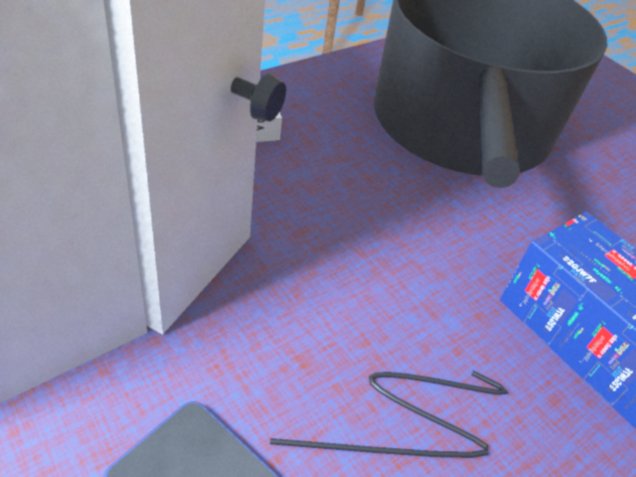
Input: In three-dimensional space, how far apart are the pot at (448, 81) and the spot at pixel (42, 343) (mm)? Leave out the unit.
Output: 377
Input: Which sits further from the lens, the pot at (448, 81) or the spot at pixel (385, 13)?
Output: spot at pixel (385, 13)
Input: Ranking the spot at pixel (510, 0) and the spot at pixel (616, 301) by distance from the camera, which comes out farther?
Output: spot at pixel (510, 0)
